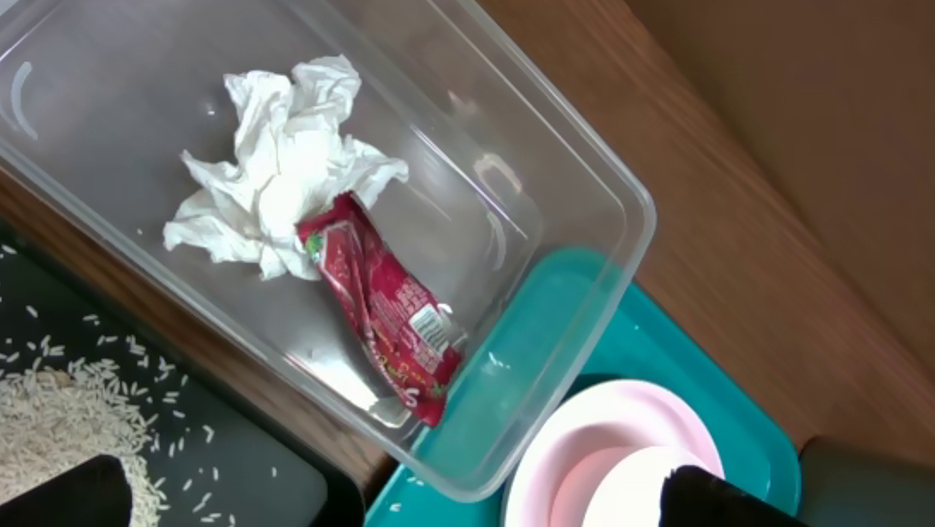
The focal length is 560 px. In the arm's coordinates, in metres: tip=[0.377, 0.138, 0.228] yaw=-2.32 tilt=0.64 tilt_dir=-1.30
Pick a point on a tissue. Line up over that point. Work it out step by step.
Tissue: at (283, 169)
Going straight down, the gripper lands at: (245, 381)
Error right in the picture ≈ 0.010 m
Error up in the picture ≈ 0.107 m
Picture right, in the arm's axes = (cos(yaw), sin(yaw)) = (cos(-2.32), sin(-2.32)) = (-0.681, -0.732)
Picture up, in the arm's axes = (-sin(yaw), cos(yaw)) = (0.732, -0.681)
Move = error right × picture right + error up × picture up = 0.010 × (-0.681, -0.732) + 0.107 × (0.732, -0.681) = (0.072, -0.080) m
New position = tip + move = (0.377, 0.138) + (0.072, -0.080) = (0.449, 0.058) m
Distance to move = √(0.072² + (-0.080)²) = 0.108 m
Lined up before the move (within 0.02 m)? 0.108 ≥ 0.02, so no
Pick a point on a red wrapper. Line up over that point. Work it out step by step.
Red wrapper: at (388, 306)
Going straight down, the gripper lands at: (245, 381)
Error right in the picture ≈ 0.072 m
Error up in the picture ≈ 0.043 m
Picture right, in the arm's axes = (cos(yaw), sin(yaw)) = (cos(-2.32), sin(-2.32)) = (-0.681, -0.732)
Picture up, in the arm's axes = (-sin(yaw), cos(yaw)) = (0.732, -0.681)
Move = error right × picture right + error up × picture up = 0.072 × (-0.681, -0.732) + 0.043 × (0.732, -0.681) = (-0.018, -0.082) m
New position = tip + move = (0.377, 0.138) + (-0.018, -0.082) = (0.359, 0.056) m
Distance to move = √((-0.018)² + (-0.082)²) = 0.084 m
Lined up before the move (within 0.02 m)? 0.084 ≥ 0.02, so no
